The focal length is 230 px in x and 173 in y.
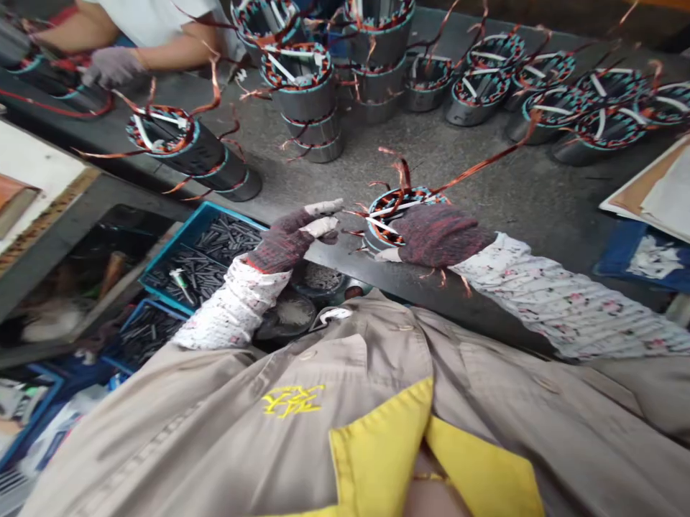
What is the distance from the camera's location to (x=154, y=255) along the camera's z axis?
49.0 centimetres

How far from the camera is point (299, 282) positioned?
1.129 meters

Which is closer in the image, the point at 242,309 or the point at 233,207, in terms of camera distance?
the point at 242,309

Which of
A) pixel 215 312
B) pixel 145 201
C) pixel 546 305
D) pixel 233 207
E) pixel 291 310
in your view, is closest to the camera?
pixel 546 305

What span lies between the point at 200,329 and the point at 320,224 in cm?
22.7

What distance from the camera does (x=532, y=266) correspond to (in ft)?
0.764

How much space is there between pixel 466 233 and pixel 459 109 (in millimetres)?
520

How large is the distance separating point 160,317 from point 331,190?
57.5 centimetres

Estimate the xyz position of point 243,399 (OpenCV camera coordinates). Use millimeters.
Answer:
(-86, 159, 189)

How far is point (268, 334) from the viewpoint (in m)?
1.031

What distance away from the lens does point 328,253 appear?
0.559 m

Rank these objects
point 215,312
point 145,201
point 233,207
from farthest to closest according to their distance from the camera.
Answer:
point 233,207 → point 145,201 → point 215,312

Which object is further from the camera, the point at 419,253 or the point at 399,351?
the point at 419,253

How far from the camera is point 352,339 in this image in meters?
0.245

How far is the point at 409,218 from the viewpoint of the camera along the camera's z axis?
0.904 feet

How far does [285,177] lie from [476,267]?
549 mm

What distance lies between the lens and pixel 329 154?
0.550 m

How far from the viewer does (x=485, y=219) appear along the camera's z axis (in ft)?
1.764

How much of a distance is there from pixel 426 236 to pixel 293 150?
53.2 centimetres

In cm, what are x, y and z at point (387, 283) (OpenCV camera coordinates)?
(9.9, 7.8, 53.0)

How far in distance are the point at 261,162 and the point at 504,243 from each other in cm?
62.4

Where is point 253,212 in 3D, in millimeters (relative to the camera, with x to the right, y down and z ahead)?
(-238, -160, 581)

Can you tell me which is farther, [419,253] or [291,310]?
[291,310]
